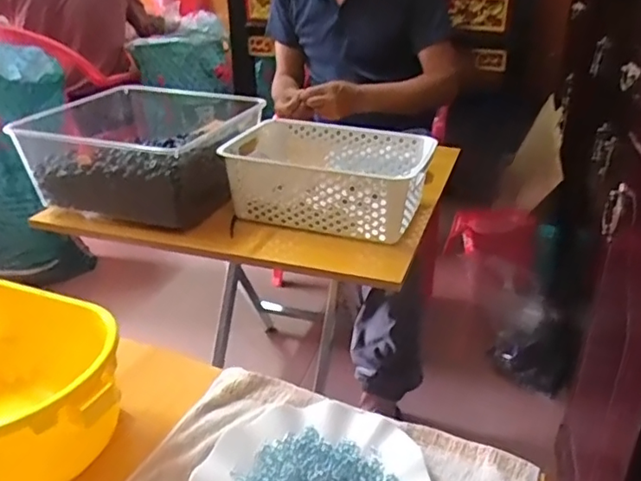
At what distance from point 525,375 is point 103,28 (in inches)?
63.96

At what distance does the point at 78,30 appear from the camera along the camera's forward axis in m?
1.85

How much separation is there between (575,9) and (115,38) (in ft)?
4.62

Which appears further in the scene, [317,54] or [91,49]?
[91,49]

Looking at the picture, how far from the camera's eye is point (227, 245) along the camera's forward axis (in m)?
0.85

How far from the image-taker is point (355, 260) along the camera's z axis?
35.52 inches

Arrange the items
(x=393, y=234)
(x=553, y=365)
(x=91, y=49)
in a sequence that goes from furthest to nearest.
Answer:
1. (x=91, y=49)
2. (x=553, y=365)
3. (x=393, y=234)

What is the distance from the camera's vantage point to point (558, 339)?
1324mm

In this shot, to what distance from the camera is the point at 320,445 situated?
482 millimetres

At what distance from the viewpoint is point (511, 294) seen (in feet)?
4.58

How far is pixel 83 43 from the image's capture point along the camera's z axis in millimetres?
1889

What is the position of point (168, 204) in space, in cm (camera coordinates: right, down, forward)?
(-21.8, -5.2, 85.4)

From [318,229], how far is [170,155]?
0.779ft

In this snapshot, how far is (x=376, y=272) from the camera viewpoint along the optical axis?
0.91 m

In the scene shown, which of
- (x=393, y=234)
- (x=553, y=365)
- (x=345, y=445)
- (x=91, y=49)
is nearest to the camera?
(x=345, y=445)

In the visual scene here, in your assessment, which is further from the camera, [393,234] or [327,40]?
[327,40]

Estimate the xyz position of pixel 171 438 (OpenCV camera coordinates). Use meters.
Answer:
(-0.133, 0.177, 0.533)

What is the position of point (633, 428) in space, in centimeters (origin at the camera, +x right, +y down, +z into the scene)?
(60.0, 36.1, 108.1)

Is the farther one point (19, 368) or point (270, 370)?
point (270, 370)

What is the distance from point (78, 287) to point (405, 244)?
1326mm

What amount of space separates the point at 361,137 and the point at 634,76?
1.505ft

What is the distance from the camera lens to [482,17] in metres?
1.63

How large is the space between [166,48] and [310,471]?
153.9cm
